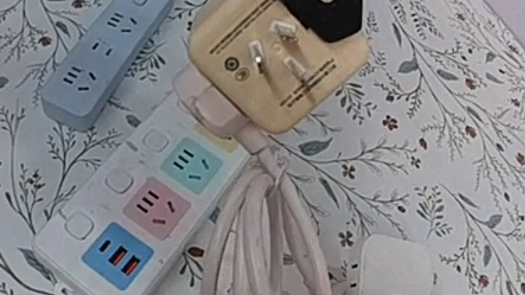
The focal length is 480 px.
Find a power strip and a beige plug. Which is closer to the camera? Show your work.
Power strip: at (117, 237), depth ≈ 28.6 cm
Beige plug: at (276, 70), depth ≈ 18.0 cm
Depths: 18.0 < 28.6
Answer: beige plug
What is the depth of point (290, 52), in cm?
17.7
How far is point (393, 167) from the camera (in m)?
0.41
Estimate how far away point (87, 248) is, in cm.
27.7
